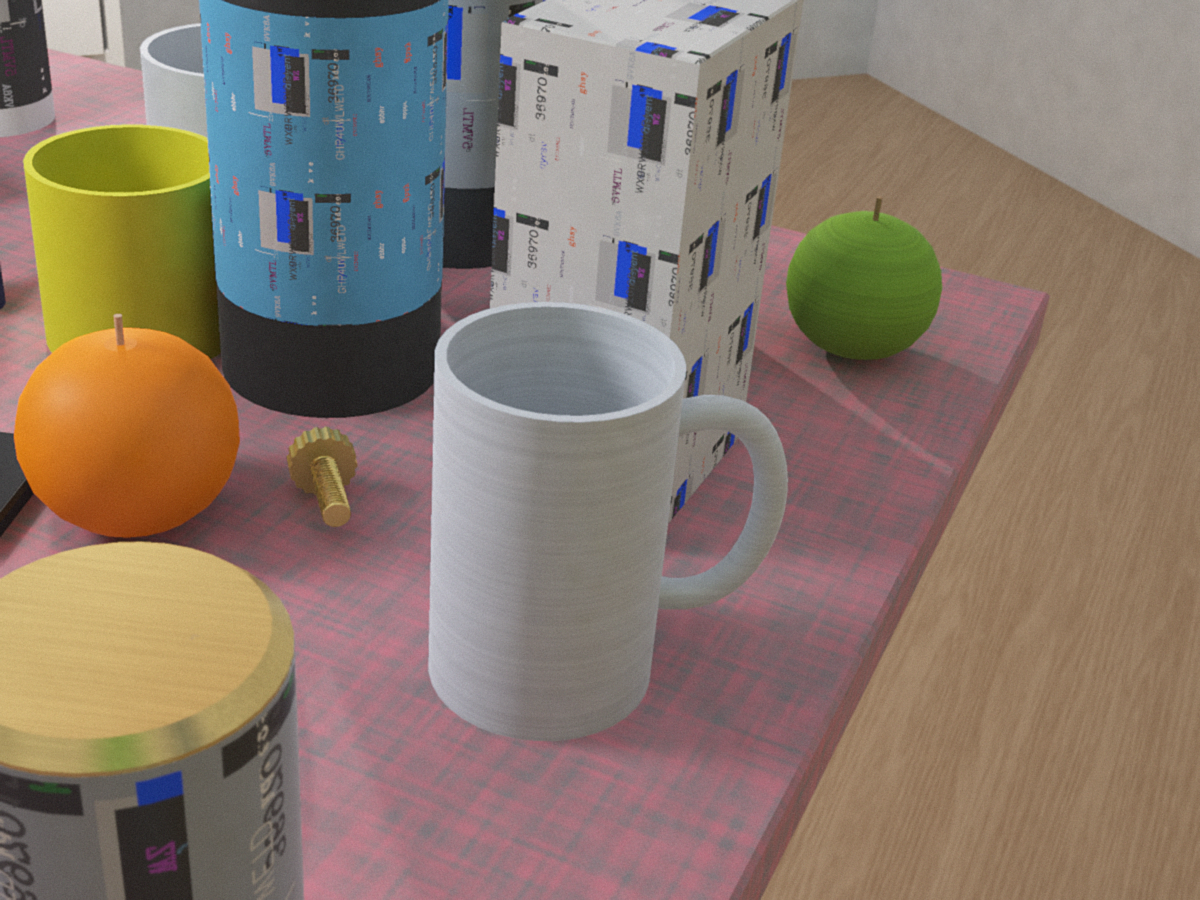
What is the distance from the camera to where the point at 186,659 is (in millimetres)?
280

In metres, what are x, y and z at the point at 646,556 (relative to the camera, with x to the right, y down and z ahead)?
(0.013, 0.030, 0.429)

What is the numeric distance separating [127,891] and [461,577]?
0.165 meters

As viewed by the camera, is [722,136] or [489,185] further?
[489,185]

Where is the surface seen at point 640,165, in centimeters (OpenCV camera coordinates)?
(1.2, -8.6, 46.5)

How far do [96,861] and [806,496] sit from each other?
1.139 ft

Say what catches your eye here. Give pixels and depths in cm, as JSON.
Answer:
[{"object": "box", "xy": [647, 175], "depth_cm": 46.5}]

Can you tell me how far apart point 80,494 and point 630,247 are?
189 millimetres

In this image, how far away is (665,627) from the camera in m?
0.497

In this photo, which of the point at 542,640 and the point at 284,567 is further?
the point at 284,567

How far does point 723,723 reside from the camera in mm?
459

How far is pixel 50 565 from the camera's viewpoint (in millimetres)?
301

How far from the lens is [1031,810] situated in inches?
68.02

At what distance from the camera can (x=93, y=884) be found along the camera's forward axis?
0.273m

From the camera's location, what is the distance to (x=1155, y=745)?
72.37 inches

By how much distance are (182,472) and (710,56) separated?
0.687 feet

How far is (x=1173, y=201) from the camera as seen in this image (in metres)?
3.174

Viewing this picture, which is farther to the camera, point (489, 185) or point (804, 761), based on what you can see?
point (489, 185)
